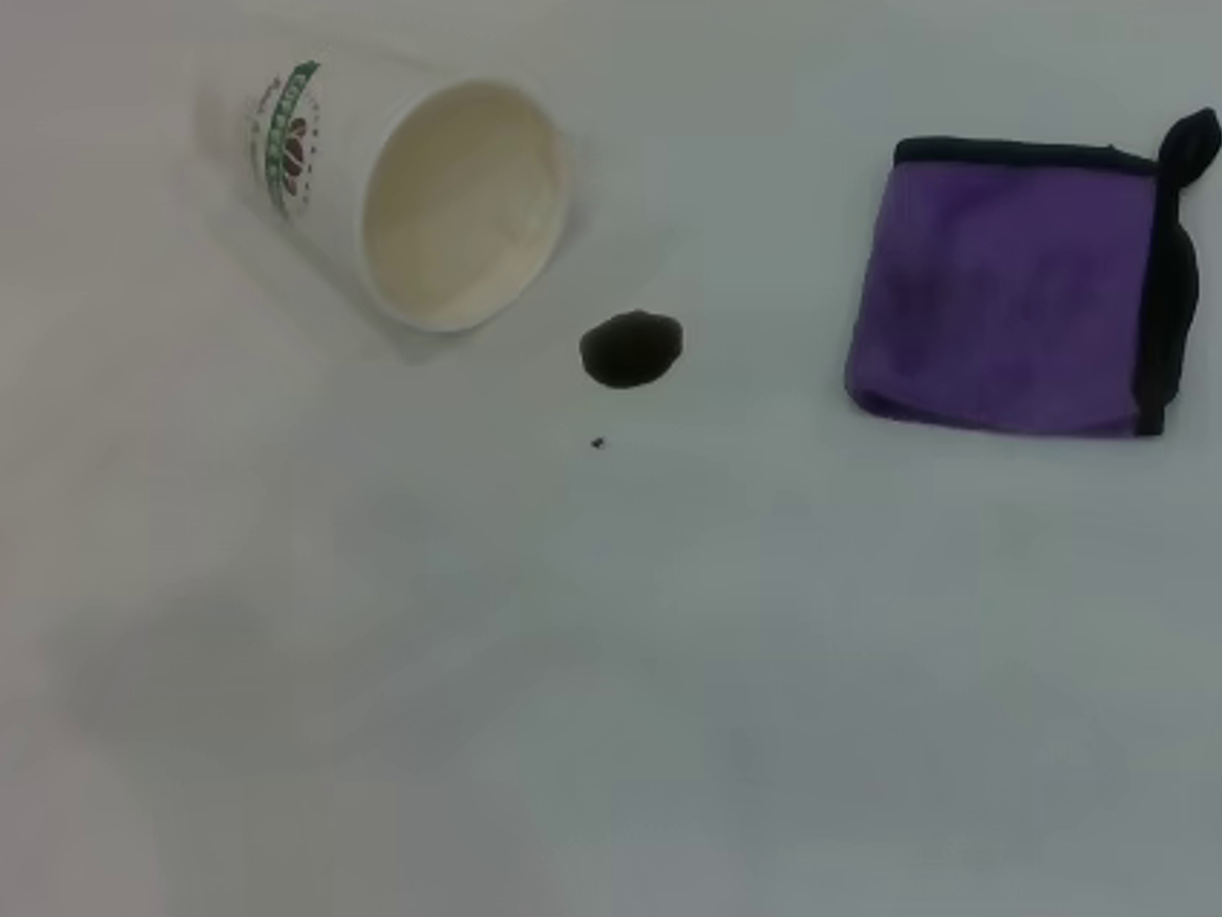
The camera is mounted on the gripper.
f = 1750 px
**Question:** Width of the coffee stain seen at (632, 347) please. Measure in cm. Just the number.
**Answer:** 3.5

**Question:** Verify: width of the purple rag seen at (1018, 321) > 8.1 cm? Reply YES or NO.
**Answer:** YES

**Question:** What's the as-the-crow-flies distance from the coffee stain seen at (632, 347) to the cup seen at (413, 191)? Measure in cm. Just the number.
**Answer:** 9.0

